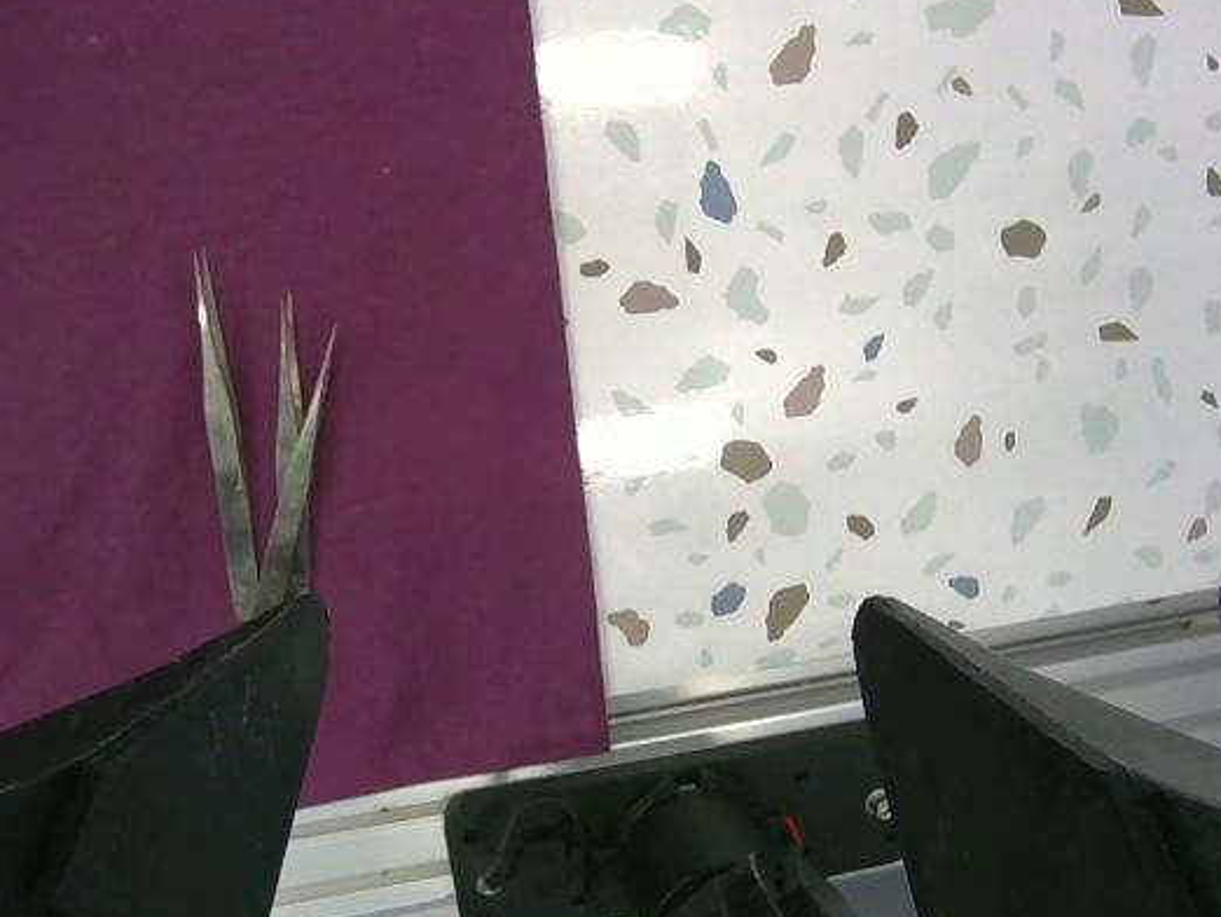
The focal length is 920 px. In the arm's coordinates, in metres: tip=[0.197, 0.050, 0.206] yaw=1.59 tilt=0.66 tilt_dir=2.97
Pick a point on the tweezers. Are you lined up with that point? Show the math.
Tweezers: pixel (295, 443)
Where the gripper would land if lowered vertically: (517, 439)
Offset right in the picture ≈ -0.076 m
Offset up in the picture ≈ 0.001 m
Picture right, in the arm's axes = (cos(yaw), sin(yaw)) = (cos(1.59), sin(1.59)) = (-0.019, 1.000)
Picture up, in the arm's axes = (-sin(yaw), cos(yaw)) = (-1.000, -0.019)
Move = offset right × picture right + offset up × picture up = -0.076 × (-0.019, 1.000) + 0.001 × (-1.000, -0.019) = (0.000, -0.076) m
New position = tip + move = (0.197, 0.050) + (0.000, -0.076) = (0.197, -0.026) m
Distance to move = √(0.000² + (-0.076)²) = 0.076 m
Lined up (within 0.02 m)? 0.076 ≥ 0.02, so no
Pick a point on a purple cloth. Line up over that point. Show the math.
Purple cloth: pixel (69, 111)
Where the gripper would land if lowered vertically: (517, 439)
Offset right in the picture ≈ -0.139 m
Offset up in the picture ≈ 0.108 m
Picture right, in the arm's axes = (cos(yaw), sin(yaw)) = (cos(1.59), sin(1.59)) = (-0.019, 1.000)
Picture up, in the arm's axes = (-sin(yaw), cos(yaw)) = (-1.000, -0.019)
Move = offset right × picture right + offset up × picture up = -0.139 × (-0.019, 1.000) + 0.108 × (-1.000, -0.019) = (-0.105, -0.141) m
New position = tip + move = (0.197, 0.050) + (-0.105, -0.141) = (0.092, -0.091) m
Distance to move = √((-0.105)² + (-0.141)²) = 0.176 m
Lined up before moving (within 0.02 m)? 0.176 ≥ 0.02, so no
